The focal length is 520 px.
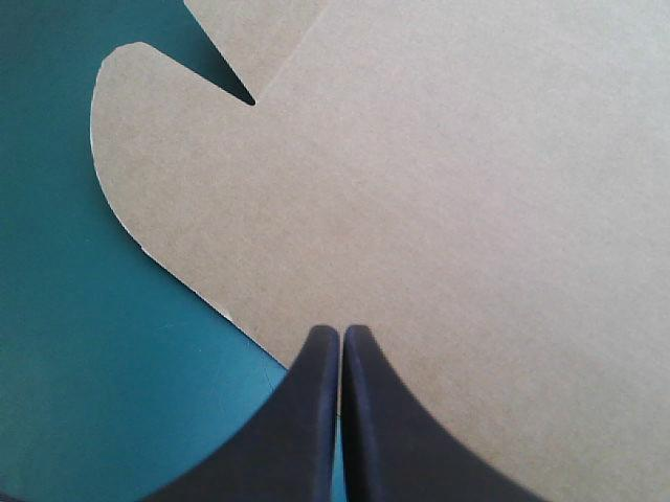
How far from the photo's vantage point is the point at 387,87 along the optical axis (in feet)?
1.08

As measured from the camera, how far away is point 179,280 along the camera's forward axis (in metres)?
0.28

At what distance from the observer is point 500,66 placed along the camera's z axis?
1.097 ft

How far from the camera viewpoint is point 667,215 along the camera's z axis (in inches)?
11.10

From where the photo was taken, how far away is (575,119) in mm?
313

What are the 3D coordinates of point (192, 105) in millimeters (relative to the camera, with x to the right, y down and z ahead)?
(-90, -78, 330)

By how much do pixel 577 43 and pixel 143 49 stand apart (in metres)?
0.29

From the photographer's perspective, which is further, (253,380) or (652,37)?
(652,37)

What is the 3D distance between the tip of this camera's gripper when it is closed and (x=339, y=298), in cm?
14.6

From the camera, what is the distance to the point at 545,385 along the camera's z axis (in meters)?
0.24

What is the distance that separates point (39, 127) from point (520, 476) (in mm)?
330

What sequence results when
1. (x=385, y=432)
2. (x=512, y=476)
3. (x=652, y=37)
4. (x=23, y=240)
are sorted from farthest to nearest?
(x=652, y=37) → (x=23, y=240) → (x=512, y=476) → (x=385, y=432)

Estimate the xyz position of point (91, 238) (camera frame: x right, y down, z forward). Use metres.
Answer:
(-0.135, 0.007, 0.290)

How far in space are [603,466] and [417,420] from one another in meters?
0.20

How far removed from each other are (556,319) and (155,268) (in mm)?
209

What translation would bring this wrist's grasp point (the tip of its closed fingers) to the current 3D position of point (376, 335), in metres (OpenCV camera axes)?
(0.020, 0.022, 0.136)

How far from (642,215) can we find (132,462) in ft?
0.94

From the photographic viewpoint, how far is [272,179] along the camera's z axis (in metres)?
0.30

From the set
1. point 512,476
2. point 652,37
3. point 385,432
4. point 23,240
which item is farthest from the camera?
point 652,37

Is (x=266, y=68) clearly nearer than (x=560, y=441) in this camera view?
No

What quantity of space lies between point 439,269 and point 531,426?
84 mm

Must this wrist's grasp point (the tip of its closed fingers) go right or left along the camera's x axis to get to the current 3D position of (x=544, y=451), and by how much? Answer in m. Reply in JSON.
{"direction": "right", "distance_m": 0.092}

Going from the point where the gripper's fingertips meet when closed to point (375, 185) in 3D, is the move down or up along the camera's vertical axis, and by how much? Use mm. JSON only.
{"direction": "up", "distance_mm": 56}

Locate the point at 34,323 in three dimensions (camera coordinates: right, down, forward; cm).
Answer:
(-15.4, 5.0, 26.8)

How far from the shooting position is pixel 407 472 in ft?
0.21

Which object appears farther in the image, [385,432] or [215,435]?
[215,435]

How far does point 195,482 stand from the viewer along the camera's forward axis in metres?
0.06
